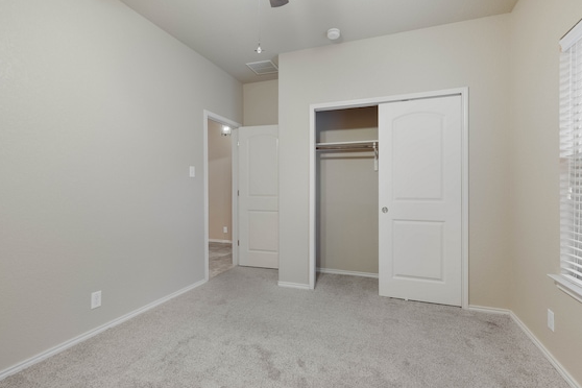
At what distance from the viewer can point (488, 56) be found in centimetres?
251

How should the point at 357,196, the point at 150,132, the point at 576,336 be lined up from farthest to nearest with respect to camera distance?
the point at 357,196 > the point at 150,132 > the point at 576,336

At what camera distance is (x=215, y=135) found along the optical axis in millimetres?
5815

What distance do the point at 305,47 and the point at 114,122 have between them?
2.11m

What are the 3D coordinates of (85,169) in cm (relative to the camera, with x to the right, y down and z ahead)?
(-158, -18, 214)

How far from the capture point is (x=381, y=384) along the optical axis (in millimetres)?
1535

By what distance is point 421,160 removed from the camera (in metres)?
2.71

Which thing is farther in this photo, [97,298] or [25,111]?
[97,298]

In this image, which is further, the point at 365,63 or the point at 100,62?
the point at 365,63

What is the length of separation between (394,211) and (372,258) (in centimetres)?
98

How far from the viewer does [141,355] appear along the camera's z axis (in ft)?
6.08

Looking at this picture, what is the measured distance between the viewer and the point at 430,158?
106 inches

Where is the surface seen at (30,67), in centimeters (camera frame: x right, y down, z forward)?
(-170, -83, 184)

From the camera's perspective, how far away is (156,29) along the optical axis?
2.79 meters

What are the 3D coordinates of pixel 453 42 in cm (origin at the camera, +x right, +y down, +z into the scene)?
(155, -144, 262)

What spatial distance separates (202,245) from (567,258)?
3272mm

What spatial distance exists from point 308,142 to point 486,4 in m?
1.95

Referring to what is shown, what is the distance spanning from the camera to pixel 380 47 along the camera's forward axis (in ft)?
9.43

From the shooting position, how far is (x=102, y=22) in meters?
2.29

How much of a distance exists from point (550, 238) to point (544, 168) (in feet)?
1.57

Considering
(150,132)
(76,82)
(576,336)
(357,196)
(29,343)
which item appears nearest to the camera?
(576,336)

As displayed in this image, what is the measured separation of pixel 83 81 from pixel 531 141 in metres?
3.45

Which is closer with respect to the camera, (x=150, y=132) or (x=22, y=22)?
(x=22, y=22)
